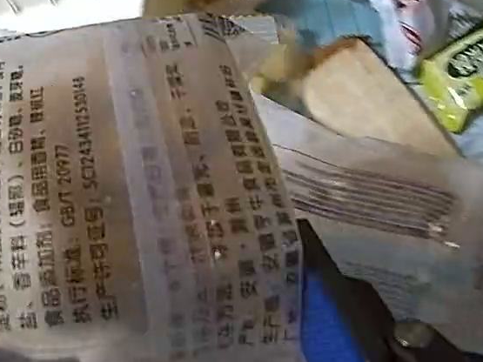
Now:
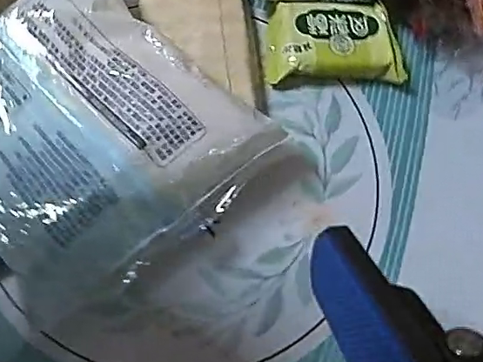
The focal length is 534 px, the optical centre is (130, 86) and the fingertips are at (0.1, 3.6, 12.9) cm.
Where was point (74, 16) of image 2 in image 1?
[295, 160]
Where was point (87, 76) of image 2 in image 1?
[340, 204]
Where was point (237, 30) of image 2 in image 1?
[408, 102]
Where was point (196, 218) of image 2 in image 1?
[477, 266]
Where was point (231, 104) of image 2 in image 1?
[459, 165]
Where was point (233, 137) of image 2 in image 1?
[477, 190]
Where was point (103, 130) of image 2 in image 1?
[384, 240]
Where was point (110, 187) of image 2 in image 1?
[417, 279]
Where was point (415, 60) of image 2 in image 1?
out of view
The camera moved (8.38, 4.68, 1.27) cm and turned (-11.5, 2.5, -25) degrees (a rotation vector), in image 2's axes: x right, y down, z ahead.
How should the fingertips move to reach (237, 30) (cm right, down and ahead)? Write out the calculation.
Same point in image 1: (408, 102)
Lens distortion: too large to triangulate
Depth by eye ~ 26.6 cm
Right of the camera = (x - centre x) * depth / focal length = (237 - 130) * 26.6 / 534 = 5.3 cm
Down from the camera = (y - centre y) * depth / focal length = (30 - 86) * 26.6 / 534 = -2.8 cm
Offset = (right, down, depth) - fingertips = (5.3, -2.8, 26.6) - (0.1, 3.6, 12.9) = (5.2, -6.4, 13.7) cm
Is that point where the fingertips would close? no
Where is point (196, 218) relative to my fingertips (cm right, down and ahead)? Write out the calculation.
Same point in image 1: (477, 266)
Lens distortion: too large to triangulate
Depth by eye ~ 21.7 cm
Right of the camera ~ 2.8 cm
Down from the camera ~ 5.5 cm
Offset = (right, down, depth) - fingertips = (2.8, 5.5, 21.7) - (0.1, 3.6, 12.9) = (2.7, 1.9, 8.8) cm
Is that point where the fingertips would close? no
